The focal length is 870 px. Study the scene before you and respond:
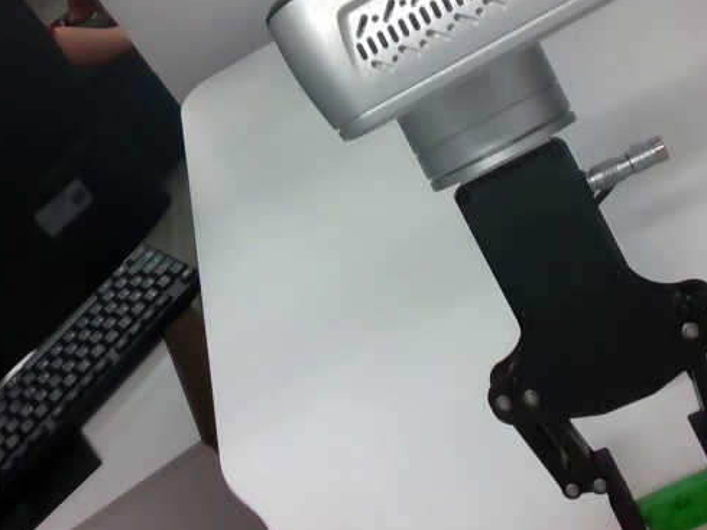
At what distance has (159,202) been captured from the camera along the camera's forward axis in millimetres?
843

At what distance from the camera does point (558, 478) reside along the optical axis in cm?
32.2

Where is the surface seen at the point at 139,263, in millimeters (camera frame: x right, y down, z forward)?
(-229, -2, 937)

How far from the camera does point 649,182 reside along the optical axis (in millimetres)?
453

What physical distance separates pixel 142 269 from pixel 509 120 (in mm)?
707

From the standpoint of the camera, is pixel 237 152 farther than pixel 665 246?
Yes

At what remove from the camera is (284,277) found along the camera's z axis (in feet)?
1.757

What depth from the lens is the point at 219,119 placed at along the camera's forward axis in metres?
0.687

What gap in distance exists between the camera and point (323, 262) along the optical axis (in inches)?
20.82

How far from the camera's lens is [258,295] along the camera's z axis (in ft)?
1.763

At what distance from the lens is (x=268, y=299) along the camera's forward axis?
53.0 centimetres

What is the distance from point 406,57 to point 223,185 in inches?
15.59

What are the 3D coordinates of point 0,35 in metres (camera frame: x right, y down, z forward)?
(-0.268, -0.175, 0.665)

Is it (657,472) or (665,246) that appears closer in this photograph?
(657,472)

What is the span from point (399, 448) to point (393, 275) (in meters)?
0.109

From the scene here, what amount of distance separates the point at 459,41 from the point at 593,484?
17.4 centimetres

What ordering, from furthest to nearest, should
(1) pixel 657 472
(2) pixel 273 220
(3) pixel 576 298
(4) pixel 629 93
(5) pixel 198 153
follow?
(5) pixel 198 153, (2) pixel 273 220, (4) pixel 629 93, (1) pixel 657 472, (3) pixel 576 298
